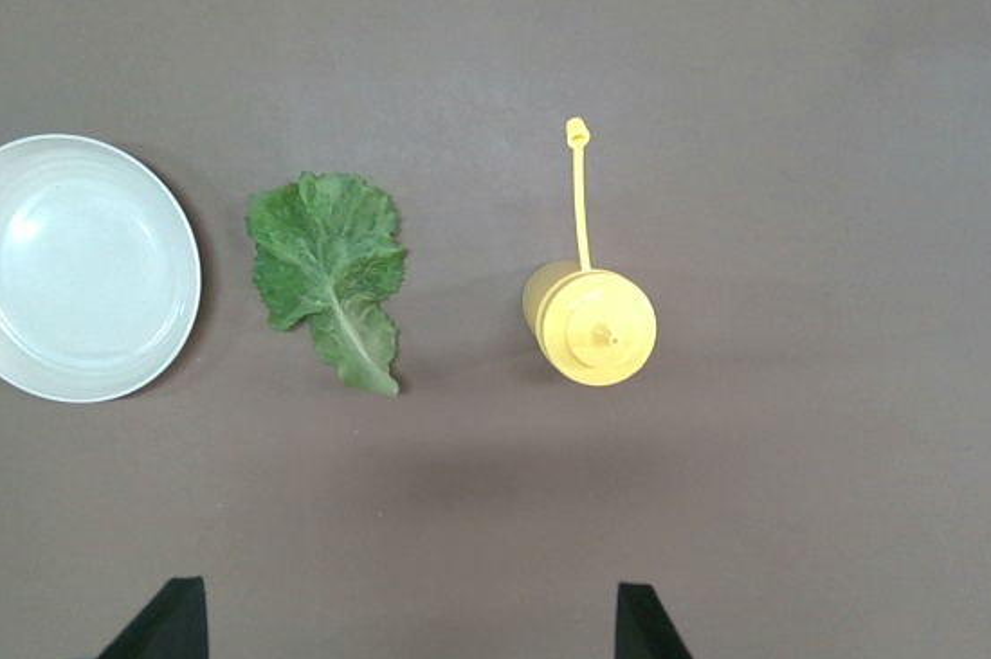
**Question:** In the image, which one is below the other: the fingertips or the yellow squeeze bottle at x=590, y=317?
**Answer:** The fingertips

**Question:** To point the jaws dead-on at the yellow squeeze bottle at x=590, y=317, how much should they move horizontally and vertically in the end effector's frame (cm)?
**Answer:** Right 7.9 centimeters; up 5.1 centimeters

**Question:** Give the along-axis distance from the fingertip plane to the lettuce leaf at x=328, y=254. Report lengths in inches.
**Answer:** About 14.5 inches

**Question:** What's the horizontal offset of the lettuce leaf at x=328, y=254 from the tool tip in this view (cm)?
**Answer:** Left 8.6 centimeters

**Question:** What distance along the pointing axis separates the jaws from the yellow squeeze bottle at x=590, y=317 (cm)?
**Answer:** About 20.8 centimeters

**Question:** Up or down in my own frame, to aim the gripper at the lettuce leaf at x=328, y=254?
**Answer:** Up

